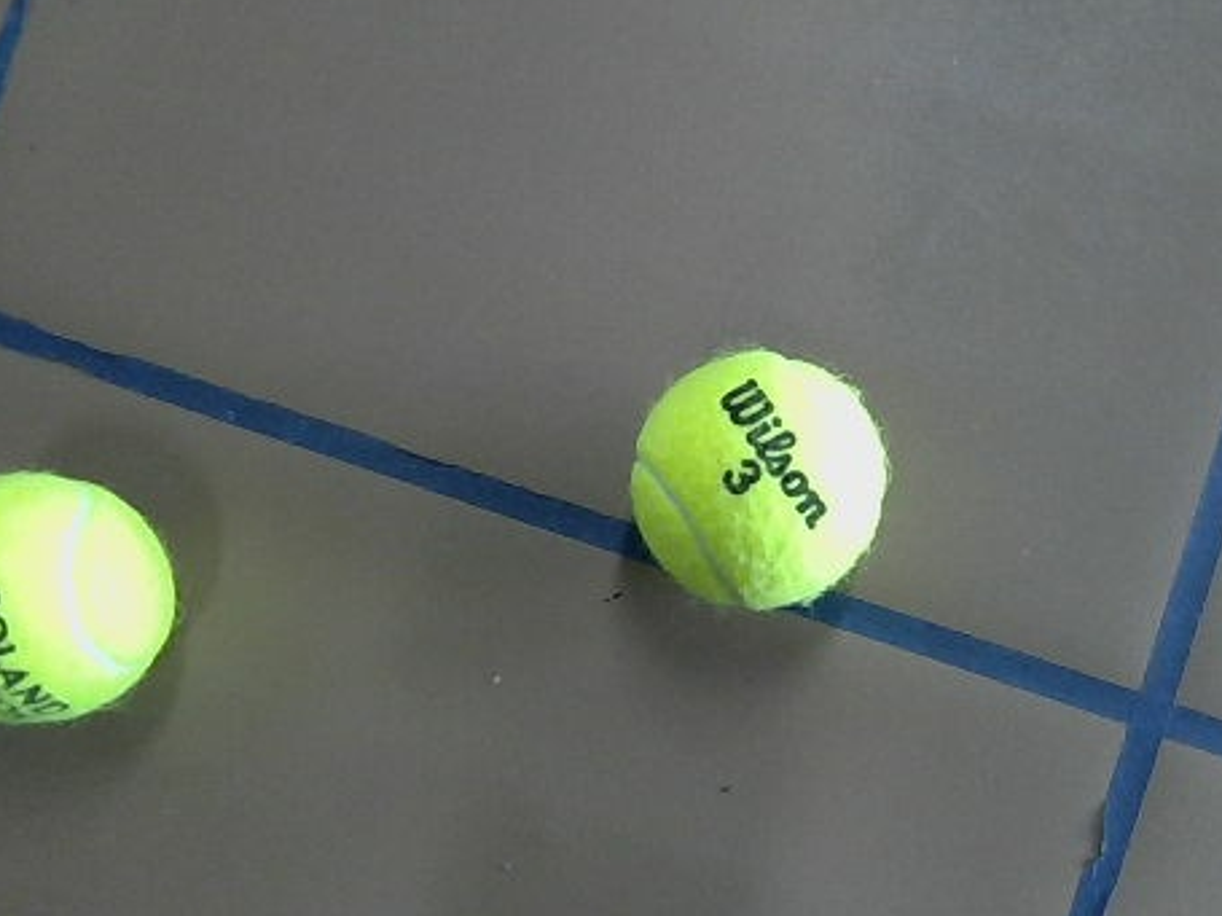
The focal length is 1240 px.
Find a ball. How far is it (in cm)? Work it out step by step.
Position in the image: (36, 578)
Edges: (37, 474), (37, 721)
Span in the image = 721 - 474 = 247 px
True span ≈ 6.5 cm
Depth = focal length × true span / span in the image = 1240 × 6.5 / 247 = 32.6 cm
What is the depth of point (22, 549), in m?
0.316
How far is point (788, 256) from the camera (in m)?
0.377
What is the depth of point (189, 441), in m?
0.379
